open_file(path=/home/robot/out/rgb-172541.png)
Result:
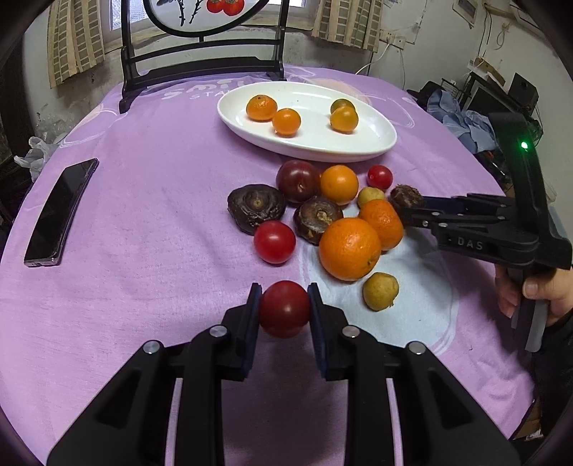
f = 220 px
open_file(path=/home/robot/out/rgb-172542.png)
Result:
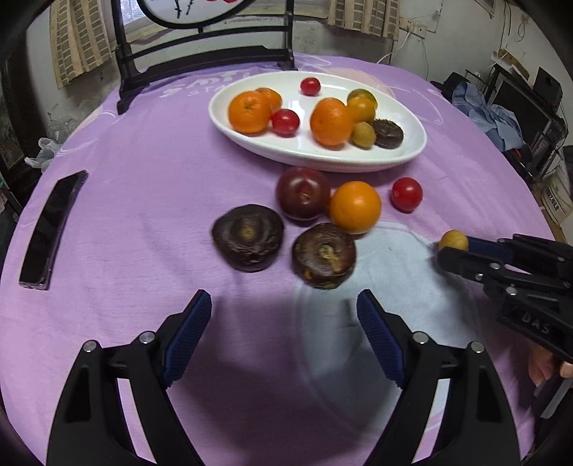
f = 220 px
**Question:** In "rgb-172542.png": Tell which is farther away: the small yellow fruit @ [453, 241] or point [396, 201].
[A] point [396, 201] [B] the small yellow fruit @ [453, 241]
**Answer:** A

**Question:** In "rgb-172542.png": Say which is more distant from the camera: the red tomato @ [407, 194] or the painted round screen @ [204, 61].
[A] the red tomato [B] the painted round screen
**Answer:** B

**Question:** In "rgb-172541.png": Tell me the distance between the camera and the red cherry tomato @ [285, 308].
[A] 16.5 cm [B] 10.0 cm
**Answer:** B

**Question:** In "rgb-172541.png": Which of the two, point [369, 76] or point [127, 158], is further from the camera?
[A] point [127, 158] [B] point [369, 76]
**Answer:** B

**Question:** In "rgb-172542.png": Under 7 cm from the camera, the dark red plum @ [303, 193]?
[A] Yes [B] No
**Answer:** B

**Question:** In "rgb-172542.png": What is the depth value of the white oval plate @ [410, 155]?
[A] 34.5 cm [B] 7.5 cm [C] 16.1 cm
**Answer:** C

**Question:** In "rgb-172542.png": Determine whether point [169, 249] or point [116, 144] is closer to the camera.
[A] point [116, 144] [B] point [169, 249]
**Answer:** B

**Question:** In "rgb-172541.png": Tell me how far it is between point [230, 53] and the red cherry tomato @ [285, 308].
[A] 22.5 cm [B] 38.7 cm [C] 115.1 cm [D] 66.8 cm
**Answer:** C

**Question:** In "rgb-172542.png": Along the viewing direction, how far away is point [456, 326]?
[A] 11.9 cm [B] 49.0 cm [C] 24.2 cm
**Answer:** A

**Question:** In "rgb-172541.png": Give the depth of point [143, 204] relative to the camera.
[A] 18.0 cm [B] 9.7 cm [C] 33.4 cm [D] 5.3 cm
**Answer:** A

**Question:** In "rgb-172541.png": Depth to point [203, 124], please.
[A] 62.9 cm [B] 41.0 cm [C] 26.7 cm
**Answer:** C

